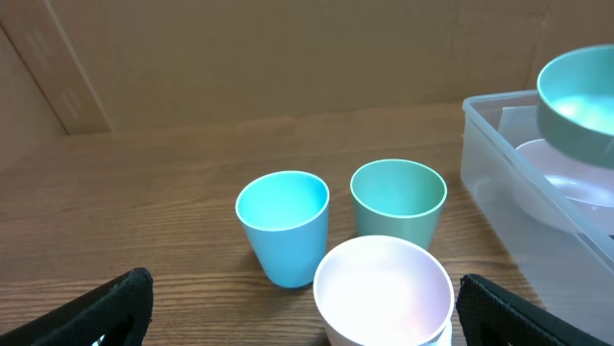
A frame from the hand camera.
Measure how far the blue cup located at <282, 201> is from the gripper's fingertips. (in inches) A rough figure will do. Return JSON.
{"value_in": 8}

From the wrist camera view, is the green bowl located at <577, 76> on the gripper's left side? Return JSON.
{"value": false}

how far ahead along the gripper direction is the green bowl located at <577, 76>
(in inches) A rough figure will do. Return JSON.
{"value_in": 8}

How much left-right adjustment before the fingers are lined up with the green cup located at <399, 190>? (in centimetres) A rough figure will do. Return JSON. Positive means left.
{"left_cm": -9}

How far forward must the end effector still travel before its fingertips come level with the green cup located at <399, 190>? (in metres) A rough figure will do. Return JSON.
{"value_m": 0.19}

